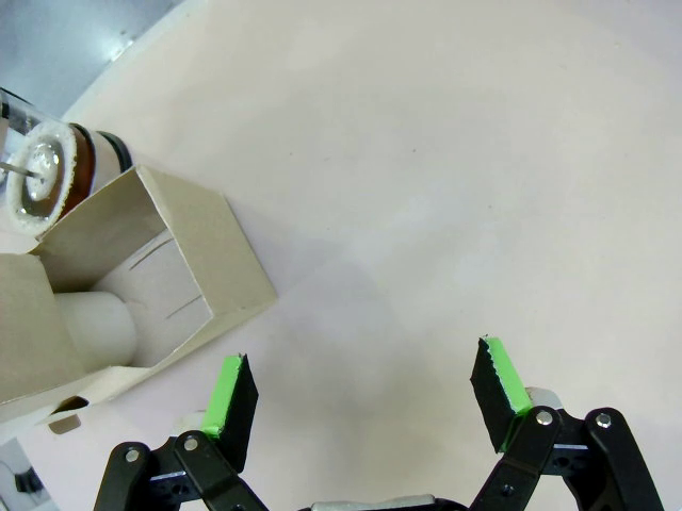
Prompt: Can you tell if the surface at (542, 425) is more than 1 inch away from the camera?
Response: Yes.

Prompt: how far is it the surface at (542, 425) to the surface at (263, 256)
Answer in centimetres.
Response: 19.7

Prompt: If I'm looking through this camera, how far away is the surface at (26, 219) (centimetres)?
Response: 18.0

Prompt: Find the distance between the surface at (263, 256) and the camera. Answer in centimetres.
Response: 24.6

